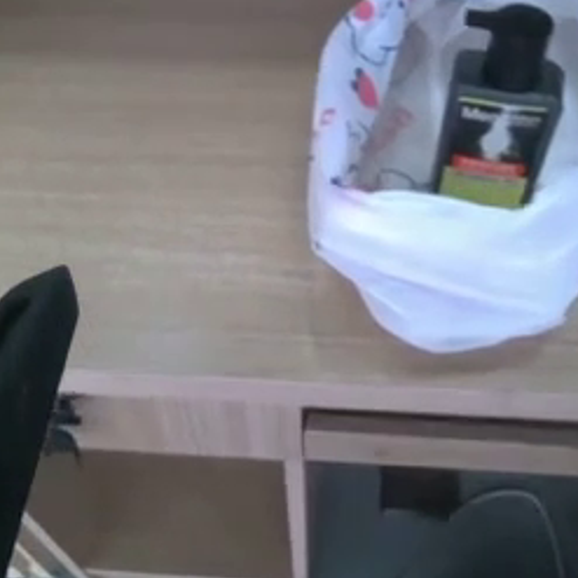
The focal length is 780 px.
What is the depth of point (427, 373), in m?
0.429
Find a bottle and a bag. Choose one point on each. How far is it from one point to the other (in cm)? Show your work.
Bottle: pixel (504, 104), depth ≈ 41.7 cm
Bag: pixel (469, 272), depth ≈ 39.3 cm
Offset in the image plane ≈ 9.6 cm
Depth offset = 41.7 - 39.3 = 2.4 cm
Total distance = sqrt(offset in the image plane^2 + depth offset^2) = sqrt(9.6^2 + 2.4^2) = 9.9 cm
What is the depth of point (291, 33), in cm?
59.5
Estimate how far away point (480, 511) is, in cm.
110.4
